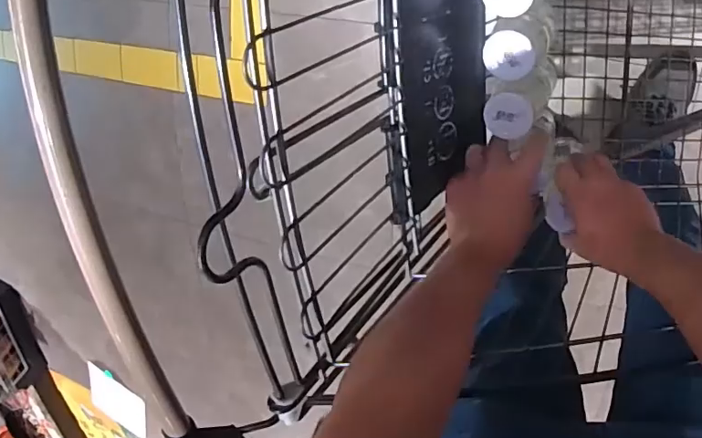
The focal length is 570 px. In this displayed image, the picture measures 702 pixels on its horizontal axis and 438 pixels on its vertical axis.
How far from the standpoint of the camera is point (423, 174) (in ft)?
1.71

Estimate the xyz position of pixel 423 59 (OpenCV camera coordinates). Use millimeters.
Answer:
(60, -138, 473)

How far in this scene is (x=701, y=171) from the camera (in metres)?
1.08

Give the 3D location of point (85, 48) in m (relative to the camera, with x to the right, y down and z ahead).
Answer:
(-0.747, -0.406, 1.356)

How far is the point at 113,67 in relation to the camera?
1419mm

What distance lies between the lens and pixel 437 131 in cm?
52.1

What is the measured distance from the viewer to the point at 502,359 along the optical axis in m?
0.71

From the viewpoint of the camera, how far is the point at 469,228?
507 millimetres

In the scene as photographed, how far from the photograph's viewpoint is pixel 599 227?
1.579ft

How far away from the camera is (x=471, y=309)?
456 millimetres

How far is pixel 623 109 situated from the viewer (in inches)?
43.01

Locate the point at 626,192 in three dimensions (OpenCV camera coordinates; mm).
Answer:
(262, -22, 493)
